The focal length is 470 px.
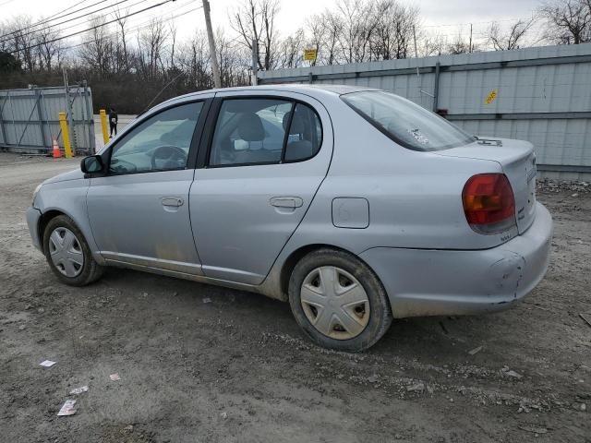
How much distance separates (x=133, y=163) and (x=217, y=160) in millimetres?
892

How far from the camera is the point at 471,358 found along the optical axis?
3029mm

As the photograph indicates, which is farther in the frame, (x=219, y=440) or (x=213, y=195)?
(x=213, y=195)

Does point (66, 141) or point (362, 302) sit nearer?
point (362, 302)

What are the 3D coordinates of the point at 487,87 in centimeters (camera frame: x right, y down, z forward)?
(393, -276, 973)

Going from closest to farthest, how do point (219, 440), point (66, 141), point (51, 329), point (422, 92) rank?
point (219, 440)
point (51, 329)
point (422, 92)
point (66, 141)

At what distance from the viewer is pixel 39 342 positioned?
11.4ft

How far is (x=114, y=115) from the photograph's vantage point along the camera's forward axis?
2244 centimetres

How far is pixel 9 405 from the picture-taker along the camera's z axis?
2734mm

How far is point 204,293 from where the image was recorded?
423 cm

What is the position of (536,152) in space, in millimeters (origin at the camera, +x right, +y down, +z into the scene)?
(4805, -1369, 9430)

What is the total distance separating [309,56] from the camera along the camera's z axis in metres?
15.5

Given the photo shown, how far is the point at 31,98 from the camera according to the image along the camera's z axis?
18.8 meters

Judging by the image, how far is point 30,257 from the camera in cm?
549

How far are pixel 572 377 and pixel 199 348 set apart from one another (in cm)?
235

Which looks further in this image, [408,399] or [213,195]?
[213,195]

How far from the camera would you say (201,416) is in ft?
8.46

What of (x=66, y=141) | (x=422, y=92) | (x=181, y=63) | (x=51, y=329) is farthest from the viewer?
(x=181, y=63)

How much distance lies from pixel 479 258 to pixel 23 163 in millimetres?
18008

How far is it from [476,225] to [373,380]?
3.62ft

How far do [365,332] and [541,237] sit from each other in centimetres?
122

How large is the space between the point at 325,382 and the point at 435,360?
739 millimetres

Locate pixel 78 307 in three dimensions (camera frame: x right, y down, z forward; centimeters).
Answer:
(-186, 74, 406)
